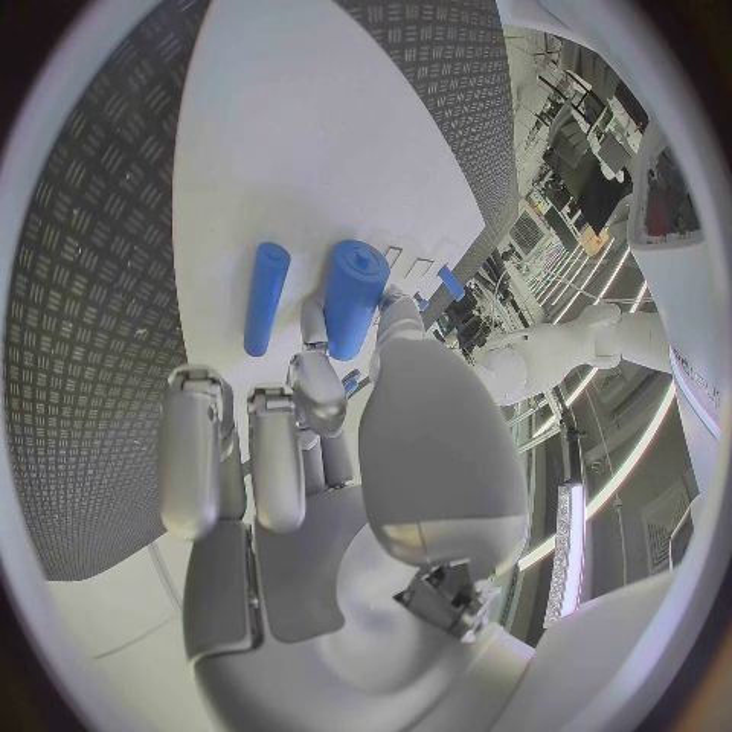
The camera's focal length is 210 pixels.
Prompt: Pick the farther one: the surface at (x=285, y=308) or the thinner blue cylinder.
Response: surface at (x=285, y=308)

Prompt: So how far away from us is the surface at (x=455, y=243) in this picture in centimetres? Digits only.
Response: 23.5

